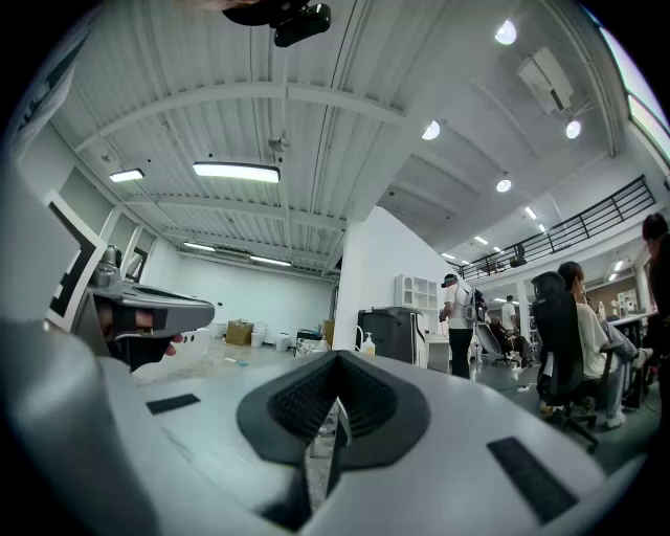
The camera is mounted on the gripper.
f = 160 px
Between point (284, 297) and point (208, 169), the one lying at greater depth is point (284, 297).
The estimated depth of point (311, 250) from the camera is 4.2 m.
Comparing point (363, 283) and point (392, 245), the more distant object is point (392, 245).
As the crow flies, point (311, 250) to point (208, 169) is 3.0 m.
From the lens, point (438, 157) is about 4.0 m away.
Point (233, 204) has a depth from the camera of 2.4 m.
The straight-line distance between point (438, 157) and point (233, 204) is 5.9 m.
